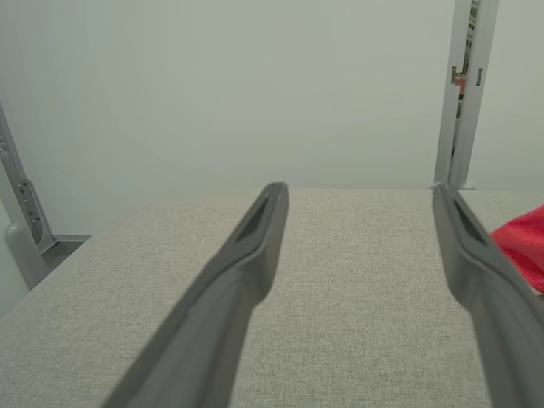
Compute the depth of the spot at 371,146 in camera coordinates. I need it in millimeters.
roughly 762 millimeters
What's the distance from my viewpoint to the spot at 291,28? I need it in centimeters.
roughly 67.9 centimeters
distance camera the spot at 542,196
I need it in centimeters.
roughly 43.9 centimeters
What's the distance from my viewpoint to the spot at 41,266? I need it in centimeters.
roughly 81.0 centimeters
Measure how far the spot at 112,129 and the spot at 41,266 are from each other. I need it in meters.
roughly 0.310 meters
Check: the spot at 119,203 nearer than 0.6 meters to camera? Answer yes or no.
no
